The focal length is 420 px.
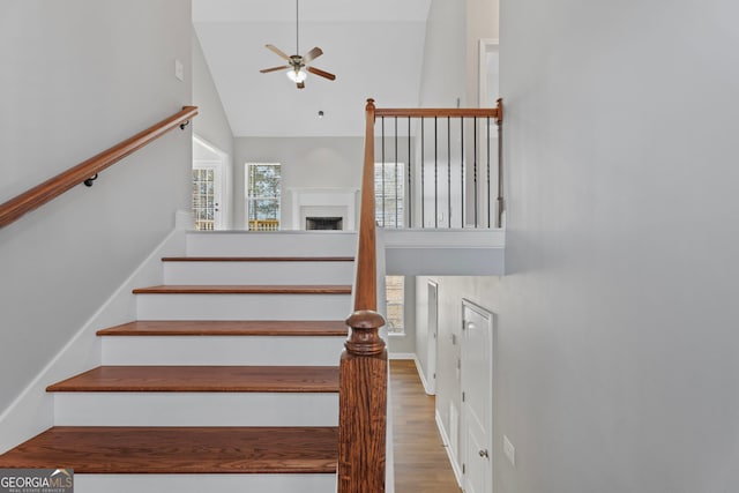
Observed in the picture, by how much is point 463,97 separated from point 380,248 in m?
2.91

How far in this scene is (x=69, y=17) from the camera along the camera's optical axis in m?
1.84

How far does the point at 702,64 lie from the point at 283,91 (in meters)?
7.60

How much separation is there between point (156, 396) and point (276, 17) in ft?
23.0

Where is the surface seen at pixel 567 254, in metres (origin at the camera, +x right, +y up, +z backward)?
(0.97, -0.04, -2.06)

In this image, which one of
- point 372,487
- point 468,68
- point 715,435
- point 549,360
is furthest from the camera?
point 468,68

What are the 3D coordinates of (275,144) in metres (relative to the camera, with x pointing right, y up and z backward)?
(-2.00, 2.15, -8.91)

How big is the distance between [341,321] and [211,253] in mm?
1221

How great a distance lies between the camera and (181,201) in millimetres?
2936

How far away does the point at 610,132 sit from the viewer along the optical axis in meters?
1.68

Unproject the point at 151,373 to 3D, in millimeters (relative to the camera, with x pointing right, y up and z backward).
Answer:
(-951, -555, -1837)

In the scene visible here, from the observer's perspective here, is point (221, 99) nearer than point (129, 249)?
No

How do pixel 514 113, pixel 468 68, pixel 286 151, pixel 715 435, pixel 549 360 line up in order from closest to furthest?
pixel 715 435, pixel 549 360, pixel 514 113, pixel 468 68, pixel 286 151

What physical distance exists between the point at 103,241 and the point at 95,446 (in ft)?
3.20

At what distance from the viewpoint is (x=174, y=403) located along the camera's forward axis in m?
1.68

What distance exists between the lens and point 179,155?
2898 mm

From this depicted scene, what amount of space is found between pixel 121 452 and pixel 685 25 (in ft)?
7.57

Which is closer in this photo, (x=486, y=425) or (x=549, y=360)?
(x=549, y=360)

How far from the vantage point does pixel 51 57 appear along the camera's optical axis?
1.72 meters

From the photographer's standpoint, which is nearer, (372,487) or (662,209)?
(372,487)

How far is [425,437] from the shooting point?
5.61m

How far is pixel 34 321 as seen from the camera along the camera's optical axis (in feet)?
5.27

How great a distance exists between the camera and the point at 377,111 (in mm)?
3092
